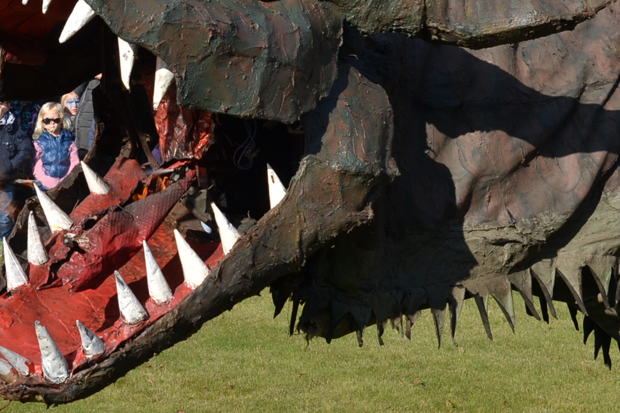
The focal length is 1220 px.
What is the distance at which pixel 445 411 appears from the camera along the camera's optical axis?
8.39 metres

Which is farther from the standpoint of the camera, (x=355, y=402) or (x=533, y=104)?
(x=355, y=402)

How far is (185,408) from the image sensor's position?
811 centimetres

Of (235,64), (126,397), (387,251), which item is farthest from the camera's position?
(126,397)

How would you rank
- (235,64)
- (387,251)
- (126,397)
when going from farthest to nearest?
(126,397) > (387,251) > (235,64)

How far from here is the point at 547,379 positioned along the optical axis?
30.4ft

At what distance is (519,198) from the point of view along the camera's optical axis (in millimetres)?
3617

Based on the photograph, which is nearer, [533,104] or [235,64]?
[235,64]

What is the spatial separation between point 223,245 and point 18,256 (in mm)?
737

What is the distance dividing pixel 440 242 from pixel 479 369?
6.07m

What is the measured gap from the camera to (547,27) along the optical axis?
3237mm

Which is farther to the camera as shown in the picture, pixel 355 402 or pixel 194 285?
pixel 355 402

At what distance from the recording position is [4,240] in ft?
11.2

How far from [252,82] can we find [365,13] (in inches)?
17.0

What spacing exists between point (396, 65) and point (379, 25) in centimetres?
28

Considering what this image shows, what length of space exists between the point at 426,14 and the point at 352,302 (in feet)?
2.80

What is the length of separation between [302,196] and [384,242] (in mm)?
450

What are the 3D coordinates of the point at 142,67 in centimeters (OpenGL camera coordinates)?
(-48, 40, -346)

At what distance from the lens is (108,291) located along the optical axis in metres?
3.52

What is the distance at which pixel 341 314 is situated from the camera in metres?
3.57

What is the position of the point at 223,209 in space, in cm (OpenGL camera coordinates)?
(-26, -1, -361)

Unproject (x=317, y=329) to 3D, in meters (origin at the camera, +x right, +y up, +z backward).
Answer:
(0.02, -0.36, -3.64)

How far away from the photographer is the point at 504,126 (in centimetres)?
362
